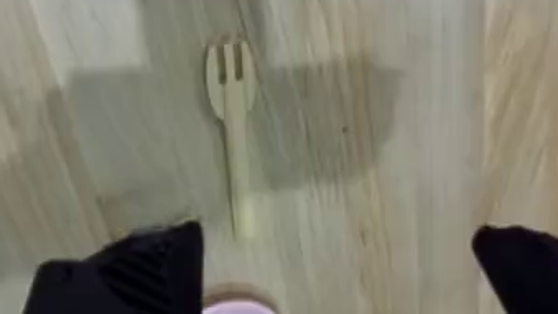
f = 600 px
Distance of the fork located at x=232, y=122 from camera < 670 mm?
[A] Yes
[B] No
A
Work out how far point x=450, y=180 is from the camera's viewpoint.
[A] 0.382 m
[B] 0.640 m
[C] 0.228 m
A
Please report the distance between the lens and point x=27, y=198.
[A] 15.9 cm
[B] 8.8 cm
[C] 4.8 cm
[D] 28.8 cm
D
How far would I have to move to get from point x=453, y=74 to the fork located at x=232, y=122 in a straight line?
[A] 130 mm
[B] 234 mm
A
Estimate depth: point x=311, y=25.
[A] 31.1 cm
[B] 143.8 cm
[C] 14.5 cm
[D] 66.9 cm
A
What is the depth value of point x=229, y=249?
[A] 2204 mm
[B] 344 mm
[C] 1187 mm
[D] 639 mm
B
